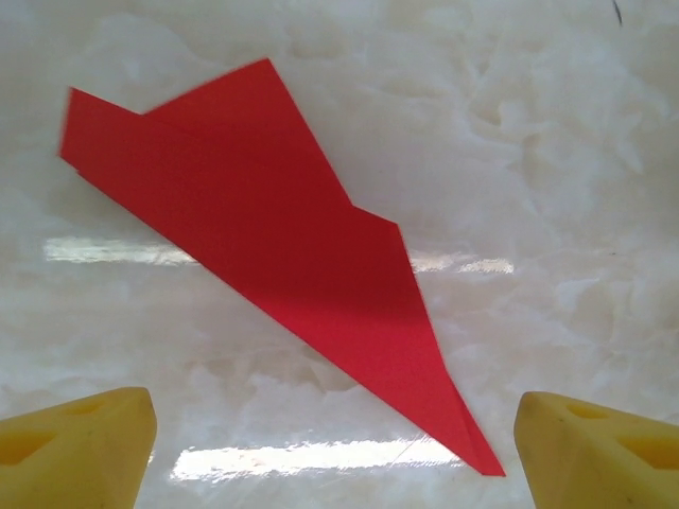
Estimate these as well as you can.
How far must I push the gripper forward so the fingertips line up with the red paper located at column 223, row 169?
0.079 m
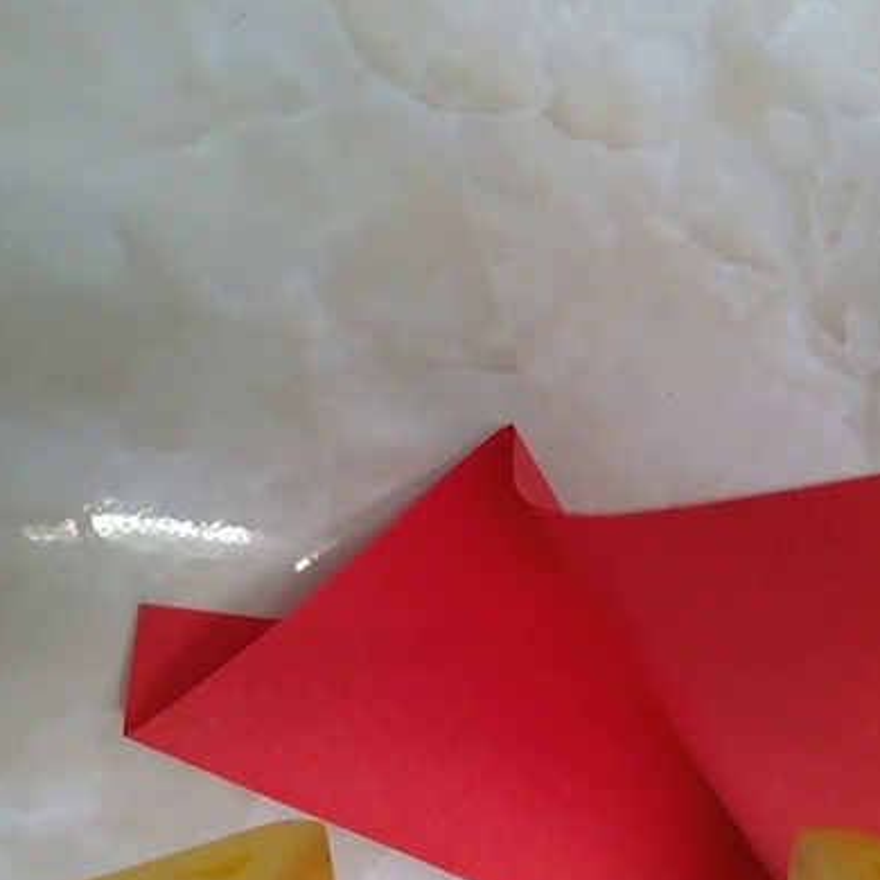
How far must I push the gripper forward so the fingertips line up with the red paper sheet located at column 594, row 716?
0.063 m
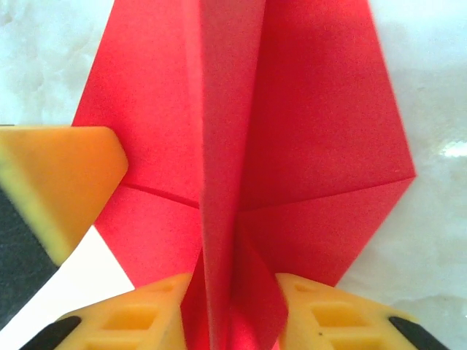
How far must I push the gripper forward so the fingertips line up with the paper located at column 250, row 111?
0.024 m
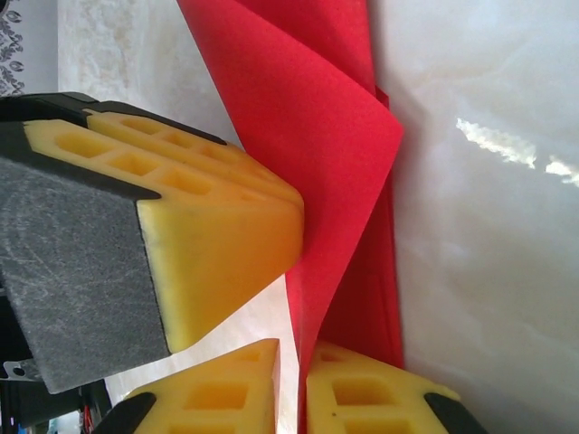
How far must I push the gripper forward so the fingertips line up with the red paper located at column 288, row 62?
0.025 m
